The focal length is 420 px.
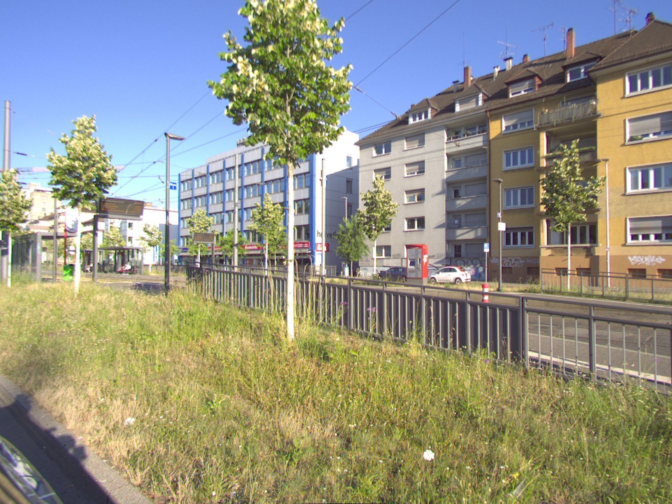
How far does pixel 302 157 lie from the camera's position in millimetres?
5956

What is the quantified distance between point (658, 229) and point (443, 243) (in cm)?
1706

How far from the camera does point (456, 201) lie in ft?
129

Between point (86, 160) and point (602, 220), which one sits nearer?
point (86, 160)

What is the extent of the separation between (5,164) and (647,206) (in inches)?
1512

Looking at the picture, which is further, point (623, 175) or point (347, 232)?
point (347, 232)

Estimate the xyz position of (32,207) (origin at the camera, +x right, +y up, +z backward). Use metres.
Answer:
(-14.60, 2.06, -20.49)

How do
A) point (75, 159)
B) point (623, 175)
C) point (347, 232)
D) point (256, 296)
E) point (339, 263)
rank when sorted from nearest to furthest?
point (256, 296)
point (75, 159)
point (623, 175)
point (347, 232)
point (339, 263)

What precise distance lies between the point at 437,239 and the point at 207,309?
3493cm

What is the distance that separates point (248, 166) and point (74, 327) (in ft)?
188

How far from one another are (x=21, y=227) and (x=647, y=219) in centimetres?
3609

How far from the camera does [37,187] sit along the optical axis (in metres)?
23.8

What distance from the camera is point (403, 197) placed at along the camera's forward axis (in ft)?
143

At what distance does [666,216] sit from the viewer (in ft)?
87.1

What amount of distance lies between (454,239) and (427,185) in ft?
19.7

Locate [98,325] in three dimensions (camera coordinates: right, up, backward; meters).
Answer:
(-4.44, -1.34, -7.98)

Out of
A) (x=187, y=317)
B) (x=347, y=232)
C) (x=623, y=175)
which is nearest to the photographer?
(x=187, y=317)

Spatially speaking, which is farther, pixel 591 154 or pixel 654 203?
pixel 591 154

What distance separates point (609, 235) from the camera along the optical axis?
28.6 m

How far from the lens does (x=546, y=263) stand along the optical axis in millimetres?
31344

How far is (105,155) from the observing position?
13264 millimetres

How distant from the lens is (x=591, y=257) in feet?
95.9

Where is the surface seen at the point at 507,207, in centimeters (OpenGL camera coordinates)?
(1500, 379, -3623)
